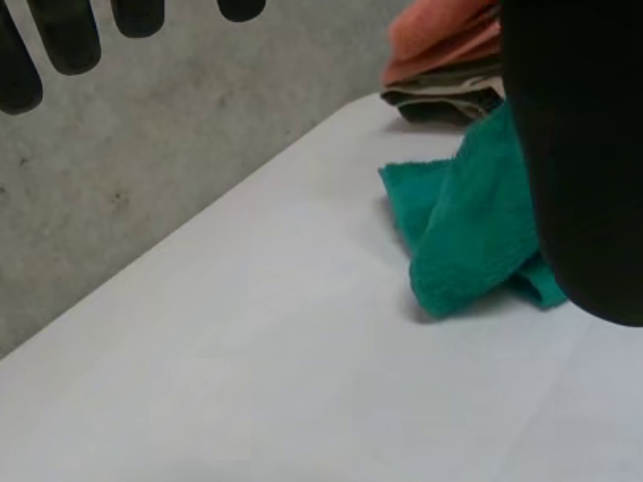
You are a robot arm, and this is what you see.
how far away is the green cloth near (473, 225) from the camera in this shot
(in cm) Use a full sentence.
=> Measured from the camera, the green cloth near (473, 225) is 36.7 cm away.
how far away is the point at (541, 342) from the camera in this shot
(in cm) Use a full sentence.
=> Measured from the camera, the point at (541, 342) is 34.0 cm away.
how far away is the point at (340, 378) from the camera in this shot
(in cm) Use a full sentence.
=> Measured from the camera, the point at (340, 378) is 37.3 cm away.
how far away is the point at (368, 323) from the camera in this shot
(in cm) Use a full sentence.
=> Measured from the camera, the point at (368, 323) is 41.4 cm away.
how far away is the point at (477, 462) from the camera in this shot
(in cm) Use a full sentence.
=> Measured from the camera, the point at (477, 462) is 28.7 cm away.
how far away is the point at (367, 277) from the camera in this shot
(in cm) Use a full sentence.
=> Measured from the camera, the point at (367, 277) is 46.8 cm away.
